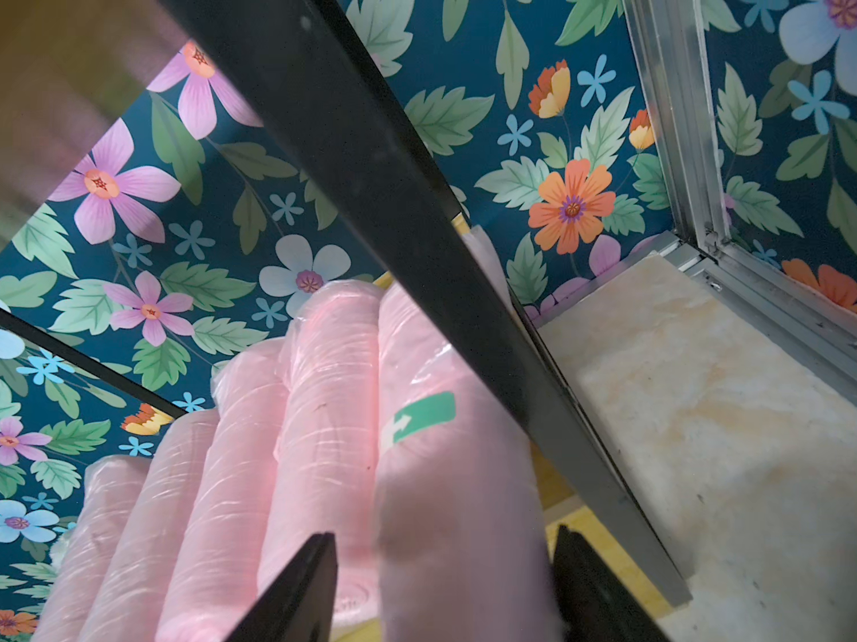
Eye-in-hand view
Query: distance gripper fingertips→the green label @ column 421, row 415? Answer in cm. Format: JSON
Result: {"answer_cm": 3.3}
